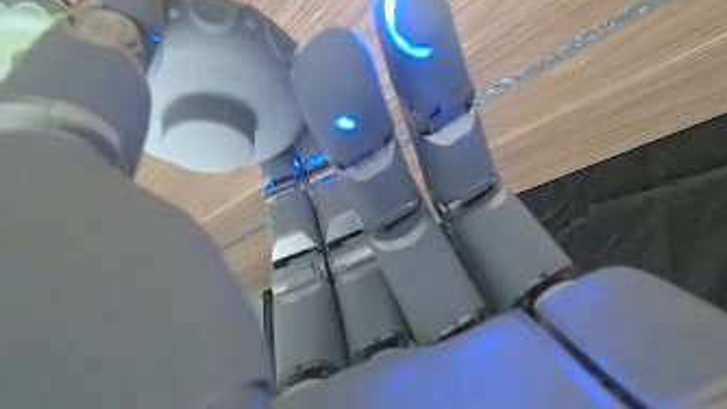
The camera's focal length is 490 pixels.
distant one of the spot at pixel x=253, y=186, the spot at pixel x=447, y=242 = spot at pixel x=253, y=186
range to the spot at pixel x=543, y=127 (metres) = 0.51
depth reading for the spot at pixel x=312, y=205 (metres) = 0.15
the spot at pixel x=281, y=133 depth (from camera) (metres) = 0.15
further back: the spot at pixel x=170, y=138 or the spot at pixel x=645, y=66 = spot at pixel x=645, y=66
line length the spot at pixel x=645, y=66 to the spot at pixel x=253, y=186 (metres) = 0.41
